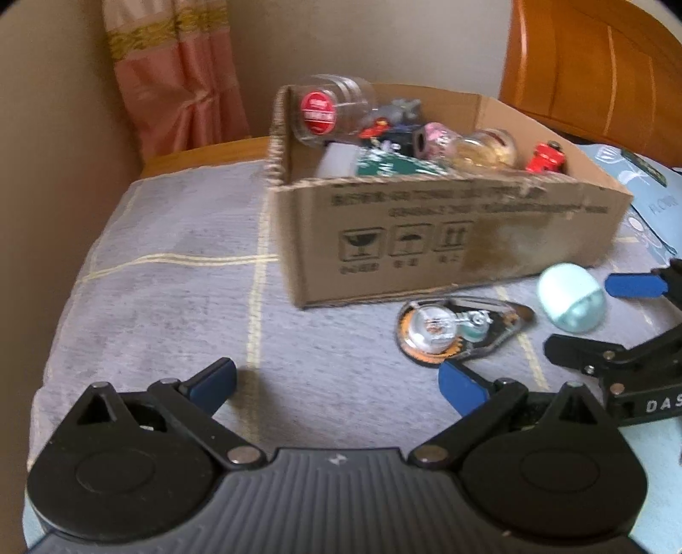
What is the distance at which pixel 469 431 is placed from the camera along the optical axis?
6.7 centimetres

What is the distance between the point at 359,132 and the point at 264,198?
0.107 m

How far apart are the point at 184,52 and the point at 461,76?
0.733m

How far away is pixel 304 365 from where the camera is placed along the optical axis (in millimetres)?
155

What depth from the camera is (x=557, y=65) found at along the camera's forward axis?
509 millimetres

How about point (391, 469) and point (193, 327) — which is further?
point (193, 327)

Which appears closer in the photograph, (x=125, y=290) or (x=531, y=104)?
(x=125, y=290)

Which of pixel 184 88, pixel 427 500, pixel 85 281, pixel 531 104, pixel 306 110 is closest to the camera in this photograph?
pixel 427 500

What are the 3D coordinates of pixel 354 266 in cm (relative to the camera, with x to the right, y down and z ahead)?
(0.8, -1.0, 15.7)

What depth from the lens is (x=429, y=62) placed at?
0.695 meters

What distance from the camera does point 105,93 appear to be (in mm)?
385

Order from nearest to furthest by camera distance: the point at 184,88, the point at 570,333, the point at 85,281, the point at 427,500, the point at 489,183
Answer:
the point at 427,500 → the point at 489,183 → the point at 570,333 → the point at 85,281 → the point at 184,88

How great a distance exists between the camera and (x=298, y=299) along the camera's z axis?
0.169 m

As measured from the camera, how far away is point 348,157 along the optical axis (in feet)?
0.585

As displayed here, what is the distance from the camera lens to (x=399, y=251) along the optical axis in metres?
0.154

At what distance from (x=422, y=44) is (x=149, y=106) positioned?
2.279 feet

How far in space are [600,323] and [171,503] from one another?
0.828 feet

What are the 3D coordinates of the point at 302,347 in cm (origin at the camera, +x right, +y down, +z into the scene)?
(-1.8, 3.2, 16.2)

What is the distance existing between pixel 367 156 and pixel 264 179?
0.125 metres

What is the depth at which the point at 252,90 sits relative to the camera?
0.730 meters

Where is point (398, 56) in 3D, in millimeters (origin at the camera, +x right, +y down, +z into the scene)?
(165, -621, 684)

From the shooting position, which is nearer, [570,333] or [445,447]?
[445,447]

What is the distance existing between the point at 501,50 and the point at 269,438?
41.14 inches
